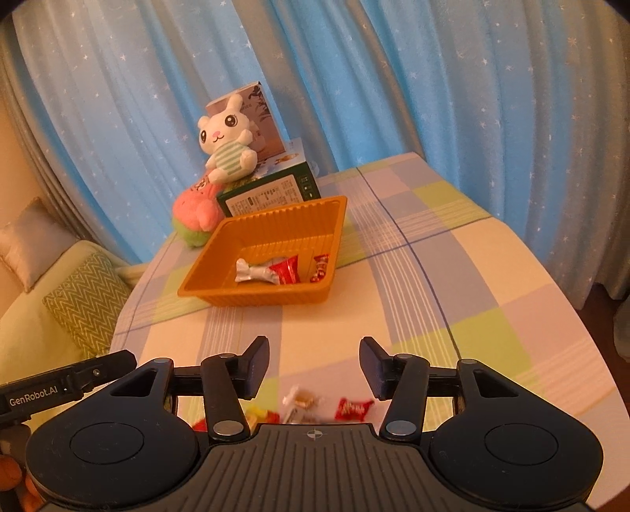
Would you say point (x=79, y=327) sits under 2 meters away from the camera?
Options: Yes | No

Yes

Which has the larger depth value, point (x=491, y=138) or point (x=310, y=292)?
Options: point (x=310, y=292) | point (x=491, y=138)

point (x=491, y=138)

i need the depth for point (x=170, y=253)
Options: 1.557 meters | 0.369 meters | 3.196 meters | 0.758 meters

0.758 meters

